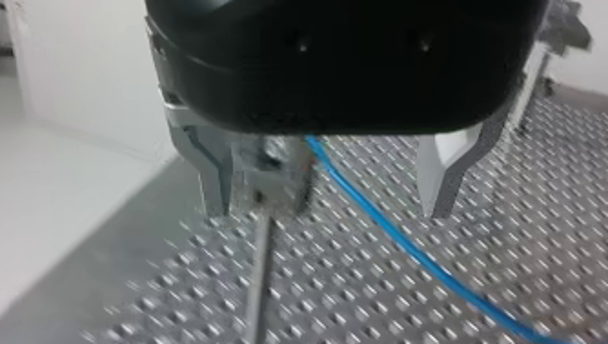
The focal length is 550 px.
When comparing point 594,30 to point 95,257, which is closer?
point 95,257

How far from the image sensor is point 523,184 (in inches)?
18.22

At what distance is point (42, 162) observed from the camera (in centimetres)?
152.2

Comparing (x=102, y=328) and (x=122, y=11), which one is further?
(x=122, y=11)

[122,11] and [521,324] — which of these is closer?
[521,324]

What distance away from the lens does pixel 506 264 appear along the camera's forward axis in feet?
1.230

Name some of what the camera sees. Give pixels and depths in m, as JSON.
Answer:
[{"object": "post", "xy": [257, 284], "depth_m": 0.244}]

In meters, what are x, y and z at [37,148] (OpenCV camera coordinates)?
(-0.767, -0.068, 1.570)

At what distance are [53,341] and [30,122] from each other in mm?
1589

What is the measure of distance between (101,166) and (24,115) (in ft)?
1.246

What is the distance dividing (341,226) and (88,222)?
1.123 meters

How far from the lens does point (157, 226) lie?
35.4 centimetres

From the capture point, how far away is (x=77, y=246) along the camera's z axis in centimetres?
32.9

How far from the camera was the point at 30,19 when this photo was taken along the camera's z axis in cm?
146.0

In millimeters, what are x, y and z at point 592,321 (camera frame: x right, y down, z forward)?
(174, 90, 344)

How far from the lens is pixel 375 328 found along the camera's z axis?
12.29 inches

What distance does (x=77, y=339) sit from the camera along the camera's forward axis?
277 mm

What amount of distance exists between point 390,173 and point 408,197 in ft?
0.101
